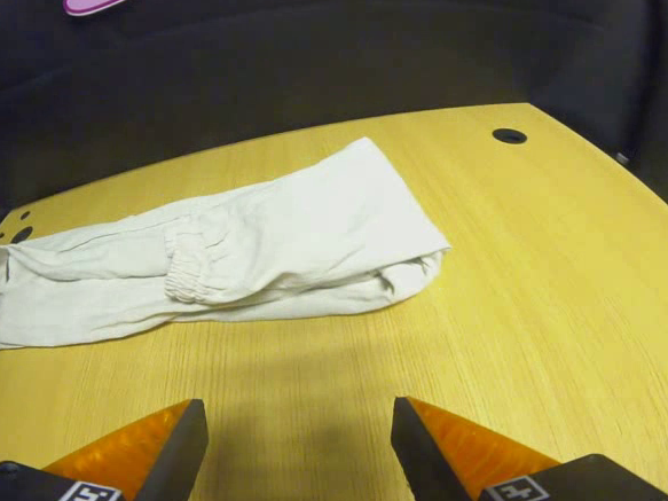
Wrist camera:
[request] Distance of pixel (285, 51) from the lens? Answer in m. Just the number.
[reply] 0.438
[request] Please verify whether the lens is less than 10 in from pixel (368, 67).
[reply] nope
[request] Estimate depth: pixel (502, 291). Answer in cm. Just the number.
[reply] 32.0
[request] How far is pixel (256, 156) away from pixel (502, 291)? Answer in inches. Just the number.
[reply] 16.5
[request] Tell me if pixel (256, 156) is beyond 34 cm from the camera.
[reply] yep
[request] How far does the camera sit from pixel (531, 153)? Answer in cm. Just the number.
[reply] 48.0
